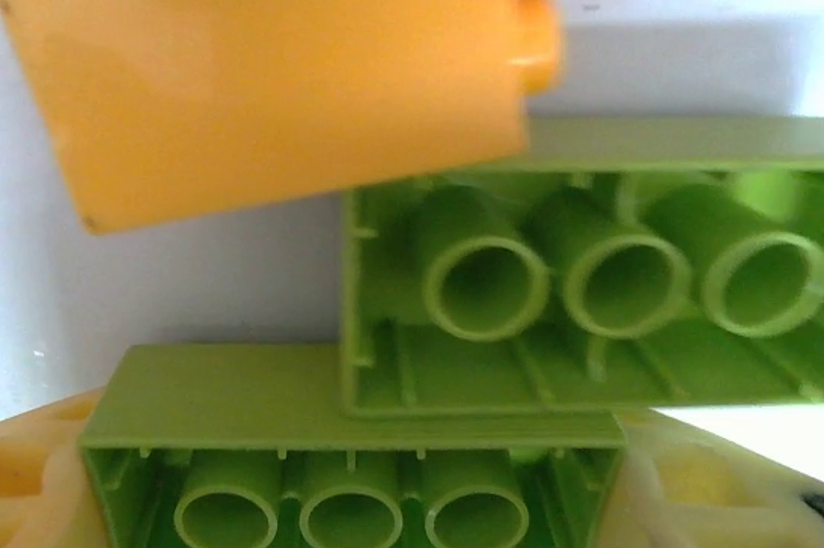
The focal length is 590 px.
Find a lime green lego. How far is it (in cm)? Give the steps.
Position in the image: (228, 461)
Edges: (86, 459), (619, 459)
Span in pixels = 619 − 86 = 533 px
Physical span ≈ 6.7 cm
Depth = focal length × physical span ÷ span in pixels = 590 × 6.7 ÷ 533 = 7.4 cm
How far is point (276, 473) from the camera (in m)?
0.078
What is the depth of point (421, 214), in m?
0.075
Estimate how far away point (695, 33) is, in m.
0.076
